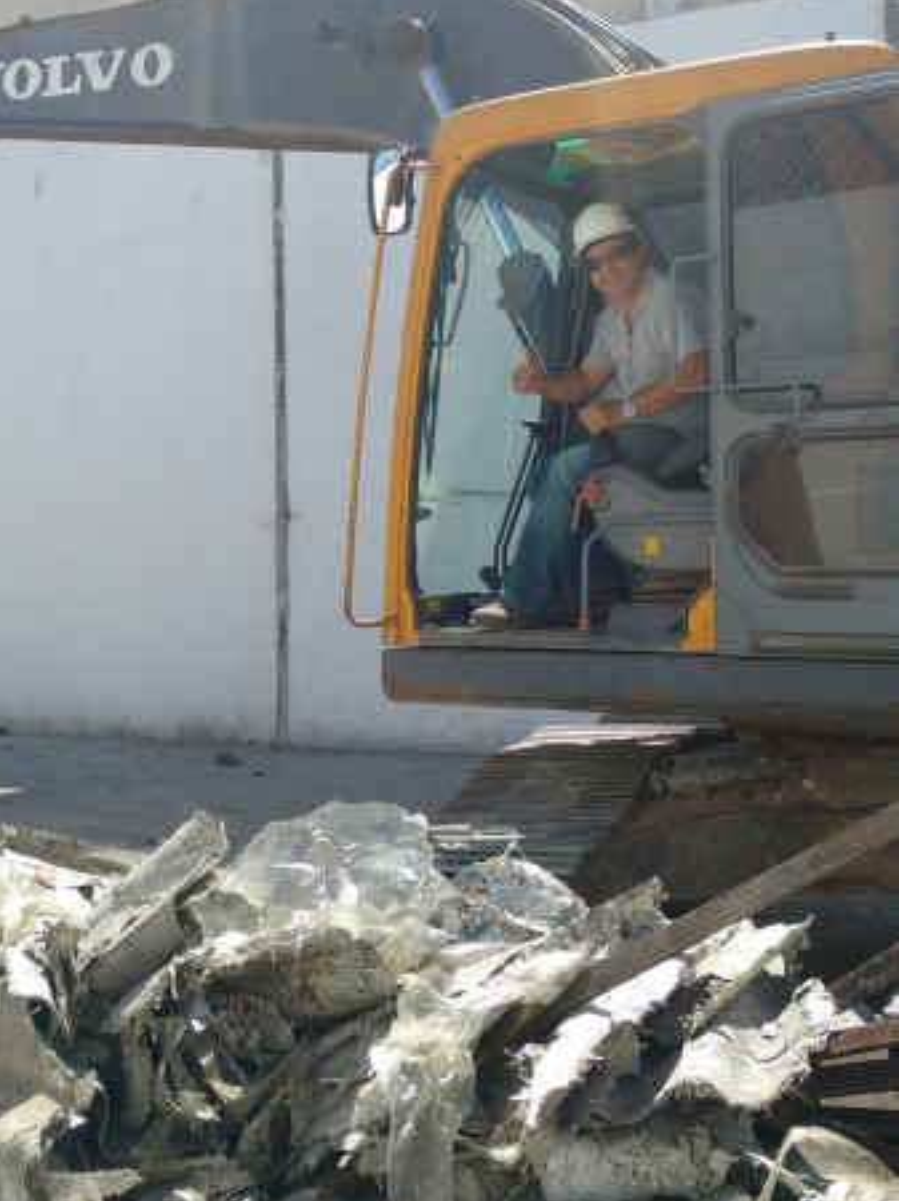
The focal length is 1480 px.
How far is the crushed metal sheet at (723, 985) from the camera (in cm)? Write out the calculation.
Edge pixels: (649, 1035), (808, 918)
Actual span ≈ 37.1 cm
Span in the image = √((808 − 649)² + (1035 − 918)²) = 197 px
Distance = focal length × actual span / span in the image = 1480 × 37.1 / 197 = 278.7 cm
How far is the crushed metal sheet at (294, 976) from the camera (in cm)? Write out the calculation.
Edge pixels: (222, 992), (361, 936)
Actual span ≈ 29.5 cm
Span in the image = √((361 − 222)² + (992 − 936)²) = 150 px
Distance = focal length × actual span / span in the image = 1480 × 29.5 / 150 = 291.1 cm
